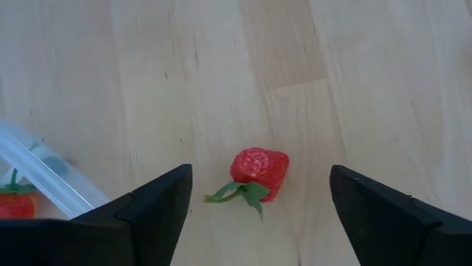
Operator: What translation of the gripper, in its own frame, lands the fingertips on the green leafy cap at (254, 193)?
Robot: 0.1 cm to the left; 2.0 cm down; 1.8 cm forward
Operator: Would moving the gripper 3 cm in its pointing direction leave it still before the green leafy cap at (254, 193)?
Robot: nope
